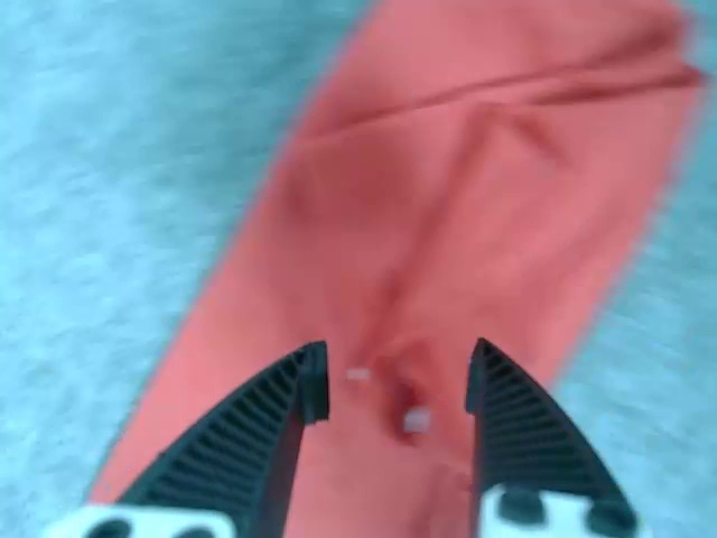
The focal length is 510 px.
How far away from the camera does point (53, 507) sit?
0.725ft

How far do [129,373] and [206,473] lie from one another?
5.34 inches

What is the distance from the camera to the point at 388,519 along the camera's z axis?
20.7 centimetres

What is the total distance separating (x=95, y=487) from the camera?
0.22m

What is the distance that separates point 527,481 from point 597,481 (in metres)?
0.01

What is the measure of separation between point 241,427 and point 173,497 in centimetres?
2.0

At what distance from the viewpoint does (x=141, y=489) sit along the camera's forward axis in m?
0.08

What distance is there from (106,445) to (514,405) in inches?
7.09

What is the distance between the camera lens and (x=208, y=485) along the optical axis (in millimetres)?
83

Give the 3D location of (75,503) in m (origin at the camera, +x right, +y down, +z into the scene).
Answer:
(-0.118, 0.104, 0.221)

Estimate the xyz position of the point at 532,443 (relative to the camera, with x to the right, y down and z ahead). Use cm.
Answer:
(3.3, 3.2, 9.1)

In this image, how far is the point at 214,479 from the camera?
8.5 cm

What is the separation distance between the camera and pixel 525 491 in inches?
3.12

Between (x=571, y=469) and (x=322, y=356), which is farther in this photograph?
(x=322, y=356)

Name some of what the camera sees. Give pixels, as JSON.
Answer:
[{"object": "wrinkled red shirt", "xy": [471, 191]}]

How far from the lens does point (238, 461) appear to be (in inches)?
3.55
